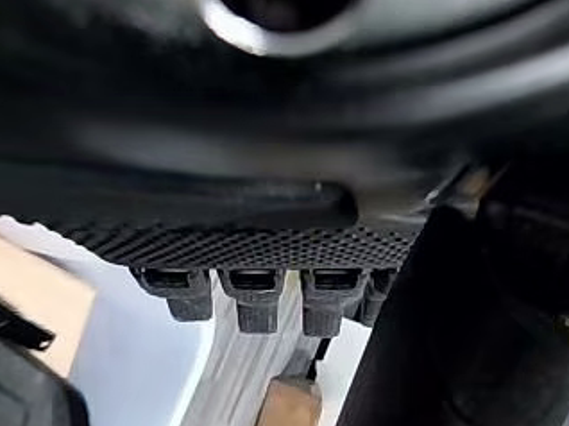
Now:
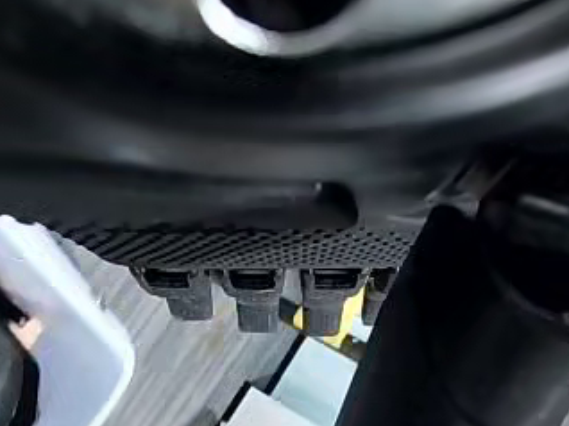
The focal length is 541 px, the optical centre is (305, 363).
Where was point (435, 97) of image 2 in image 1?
on the gripper
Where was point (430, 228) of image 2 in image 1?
on the gripper
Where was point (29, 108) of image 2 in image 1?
on the gripper
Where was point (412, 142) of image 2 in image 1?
on the gripper
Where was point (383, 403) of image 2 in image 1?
on the gripper
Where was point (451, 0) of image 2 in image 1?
on the gripper
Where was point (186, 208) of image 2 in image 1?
on the gripper
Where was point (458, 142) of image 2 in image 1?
on the gripper
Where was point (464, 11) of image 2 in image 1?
on the gripper
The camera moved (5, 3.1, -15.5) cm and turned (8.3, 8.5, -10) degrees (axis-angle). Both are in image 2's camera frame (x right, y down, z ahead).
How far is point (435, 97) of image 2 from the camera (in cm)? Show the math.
Same point in image 1: it moves with the camera, so can't triangulate
Depth ≈ 4.5 cm
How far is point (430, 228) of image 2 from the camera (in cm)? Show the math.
Same point in image 1: it moves with the camera, so can't triangulate
Depth ≈ 6.0 cm
